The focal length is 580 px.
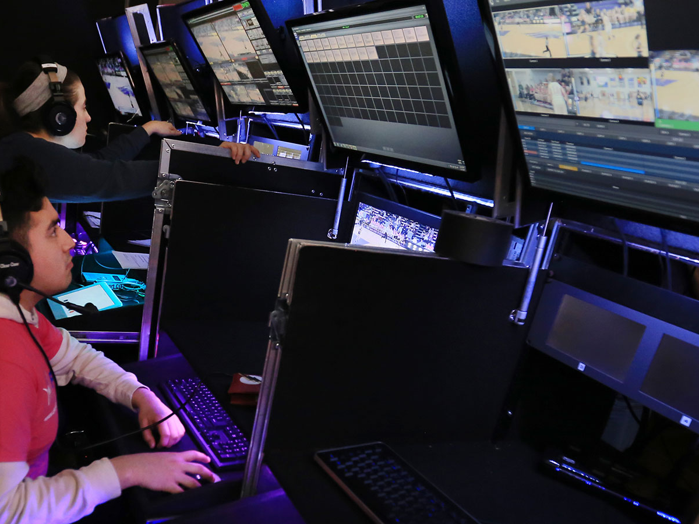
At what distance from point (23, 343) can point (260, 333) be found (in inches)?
25.1

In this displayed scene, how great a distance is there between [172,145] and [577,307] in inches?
39.1

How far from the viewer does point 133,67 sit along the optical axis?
11.1 feet

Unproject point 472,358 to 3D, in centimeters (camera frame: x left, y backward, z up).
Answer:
(-23, -113, -18)

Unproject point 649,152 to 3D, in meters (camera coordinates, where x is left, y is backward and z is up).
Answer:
(-0.43, -0.89, 0.16)

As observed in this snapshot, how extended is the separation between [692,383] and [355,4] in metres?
0.91

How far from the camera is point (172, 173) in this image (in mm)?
1438

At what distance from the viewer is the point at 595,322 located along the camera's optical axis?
105cm

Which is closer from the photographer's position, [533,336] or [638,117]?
[638,117]

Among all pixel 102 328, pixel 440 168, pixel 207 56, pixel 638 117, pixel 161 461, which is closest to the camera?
pixel 638 117

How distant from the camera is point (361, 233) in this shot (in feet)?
5.58

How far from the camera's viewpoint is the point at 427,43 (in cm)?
111

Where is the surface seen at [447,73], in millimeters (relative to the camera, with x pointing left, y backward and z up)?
(-182, -1116, 357)

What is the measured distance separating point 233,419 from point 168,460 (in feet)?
0.46

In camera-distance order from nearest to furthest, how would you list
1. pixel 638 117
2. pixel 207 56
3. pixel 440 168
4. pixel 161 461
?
pixel 638 117 < pixel 161 461 < pixel 440 168 < pixel 207 56

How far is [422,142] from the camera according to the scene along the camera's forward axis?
1.36m

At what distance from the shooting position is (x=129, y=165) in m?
1.71

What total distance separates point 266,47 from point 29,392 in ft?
4.10

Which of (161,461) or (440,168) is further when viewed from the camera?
(440,168)

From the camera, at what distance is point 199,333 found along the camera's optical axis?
1.43 metres

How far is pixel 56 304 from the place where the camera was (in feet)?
5.75

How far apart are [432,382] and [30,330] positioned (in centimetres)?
78

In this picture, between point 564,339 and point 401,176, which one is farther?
point 401,176
